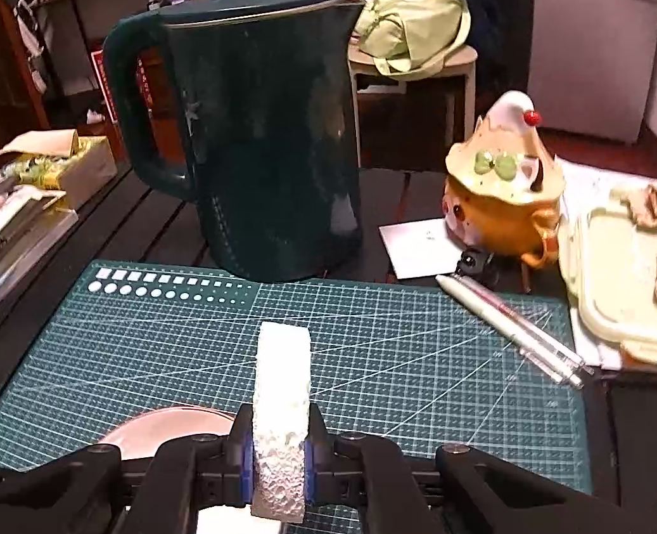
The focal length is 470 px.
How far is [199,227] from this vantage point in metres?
0.466

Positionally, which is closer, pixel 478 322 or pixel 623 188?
pixel 478 322

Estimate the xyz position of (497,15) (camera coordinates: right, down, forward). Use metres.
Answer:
(0.476, -0.694, 1.108)

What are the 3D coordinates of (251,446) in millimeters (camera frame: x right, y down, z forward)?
(-17, 40, 98)

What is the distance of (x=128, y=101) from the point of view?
0.351m

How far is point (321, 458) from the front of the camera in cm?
9.2

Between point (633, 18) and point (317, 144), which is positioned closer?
point (317, 144)

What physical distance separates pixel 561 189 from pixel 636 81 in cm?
152.7

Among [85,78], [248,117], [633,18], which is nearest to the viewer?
[248,117]

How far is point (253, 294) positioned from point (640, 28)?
5.556 feet

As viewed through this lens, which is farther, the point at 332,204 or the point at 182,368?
the point at 332,204

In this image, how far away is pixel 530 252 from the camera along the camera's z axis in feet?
1.211

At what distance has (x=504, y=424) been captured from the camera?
279mm

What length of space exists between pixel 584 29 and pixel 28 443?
1.786 metres

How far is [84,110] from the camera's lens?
2090 mm

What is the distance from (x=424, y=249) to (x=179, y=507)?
371 millimetres

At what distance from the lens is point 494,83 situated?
1.245 metres

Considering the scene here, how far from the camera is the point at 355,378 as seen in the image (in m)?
0.317

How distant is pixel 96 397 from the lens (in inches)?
12.29

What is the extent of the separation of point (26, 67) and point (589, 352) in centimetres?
230.4

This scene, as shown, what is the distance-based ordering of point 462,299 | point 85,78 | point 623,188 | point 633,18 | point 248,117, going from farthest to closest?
point 85,78
point 633,18
point 623,188
point 462,299
point 248,117

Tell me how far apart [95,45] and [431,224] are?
7.231 ft

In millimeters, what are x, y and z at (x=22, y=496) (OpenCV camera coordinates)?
(-50, 37, 59)
